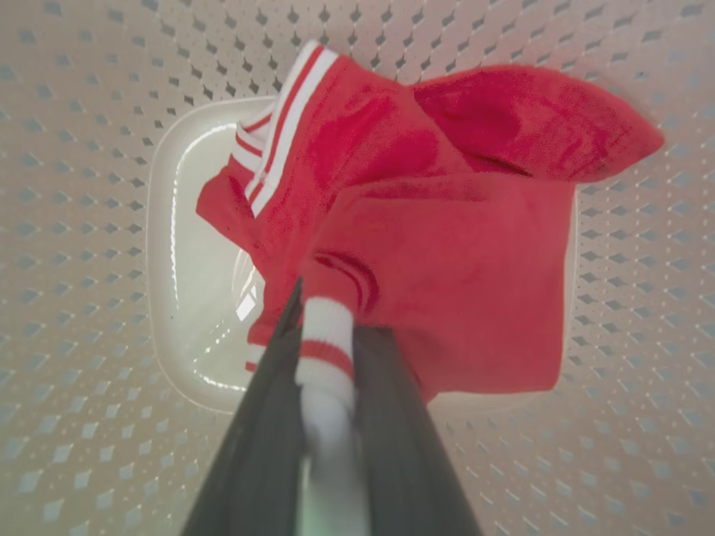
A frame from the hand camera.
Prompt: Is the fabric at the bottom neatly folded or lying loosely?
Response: It is lying loosely in a crumpled heap.

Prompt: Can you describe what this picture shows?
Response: A dark gripper reaches down into a pale perforated basket and holds part of a red garment with white stripes.

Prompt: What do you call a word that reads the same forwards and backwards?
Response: A word that reads the same in both directions is called a palindrome.

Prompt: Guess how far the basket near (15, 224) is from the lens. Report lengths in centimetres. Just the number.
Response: 12.2

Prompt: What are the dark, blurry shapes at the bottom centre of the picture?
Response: The gripper's fingers

